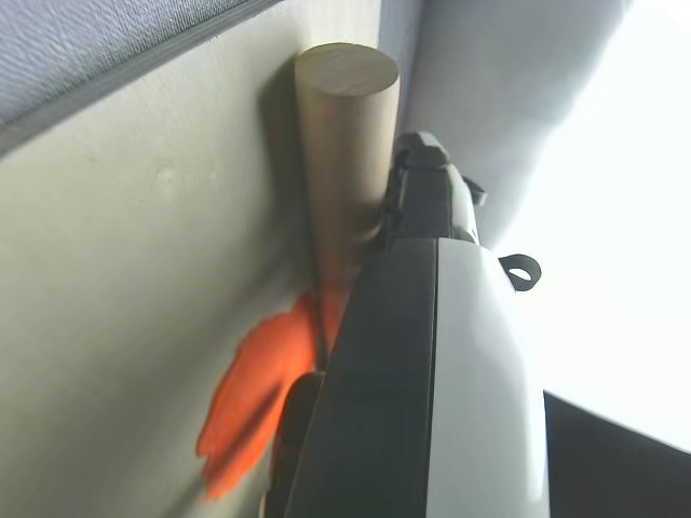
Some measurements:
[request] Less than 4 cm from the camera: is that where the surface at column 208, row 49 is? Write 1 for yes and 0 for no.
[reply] 0
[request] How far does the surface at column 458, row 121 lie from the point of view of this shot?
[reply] 23.6 cm or so.
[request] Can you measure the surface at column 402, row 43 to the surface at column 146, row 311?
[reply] Best guess: 17.4 cm.
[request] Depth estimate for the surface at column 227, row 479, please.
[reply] About 15.3 cm from the camera.
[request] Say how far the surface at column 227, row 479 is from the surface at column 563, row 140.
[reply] Close to 27.0 cm.
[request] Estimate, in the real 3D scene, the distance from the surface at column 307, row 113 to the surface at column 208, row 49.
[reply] About 2.4 cm, straight-line.
